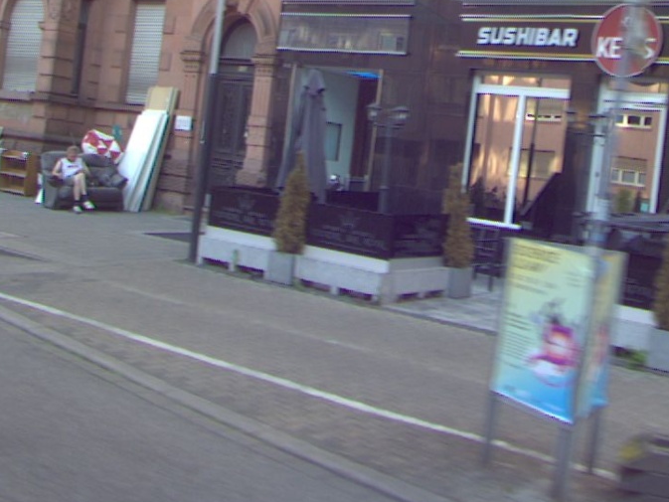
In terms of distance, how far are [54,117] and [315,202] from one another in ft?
31.5

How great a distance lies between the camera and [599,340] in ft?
17.5

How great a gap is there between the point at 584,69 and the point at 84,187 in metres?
9.01

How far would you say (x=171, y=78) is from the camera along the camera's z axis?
19483 mm

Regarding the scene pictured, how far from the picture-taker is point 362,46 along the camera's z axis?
646 inches

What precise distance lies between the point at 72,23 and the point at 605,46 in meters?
11.4

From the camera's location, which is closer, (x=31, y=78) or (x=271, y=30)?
(x=271, y=30)

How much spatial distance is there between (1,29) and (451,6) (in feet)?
35.5

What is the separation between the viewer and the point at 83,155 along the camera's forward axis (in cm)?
2066

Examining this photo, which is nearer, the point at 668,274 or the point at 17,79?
the point at 668,274

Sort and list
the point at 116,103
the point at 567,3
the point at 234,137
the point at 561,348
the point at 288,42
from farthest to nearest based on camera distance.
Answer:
the point at 116,103
the point at 234,137
the point at 288,42
the point at 567,3
the point at 561,348

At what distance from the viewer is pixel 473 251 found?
40.0 ft

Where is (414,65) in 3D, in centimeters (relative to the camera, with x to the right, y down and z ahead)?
(131, -290, 1572)

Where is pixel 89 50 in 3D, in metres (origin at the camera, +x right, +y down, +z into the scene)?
(-5.06, -4.05, 20.65)

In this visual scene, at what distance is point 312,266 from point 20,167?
426 inches

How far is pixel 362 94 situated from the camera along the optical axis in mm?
18514

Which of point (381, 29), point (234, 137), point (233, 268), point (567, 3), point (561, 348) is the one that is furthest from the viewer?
point (234, 137)

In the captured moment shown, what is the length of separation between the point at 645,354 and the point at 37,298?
570cm

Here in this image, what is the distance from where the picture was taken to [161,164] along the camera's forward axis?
19.2 metres

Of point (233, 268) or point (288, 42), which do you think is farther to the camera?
point (288, 42)

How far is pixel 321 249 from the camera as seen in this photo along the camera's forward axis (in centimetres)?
1155

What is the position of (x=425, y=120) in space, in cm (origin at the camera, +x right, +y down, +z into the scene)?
(148, -202, 1555)

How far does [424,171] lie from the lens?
15.6 m
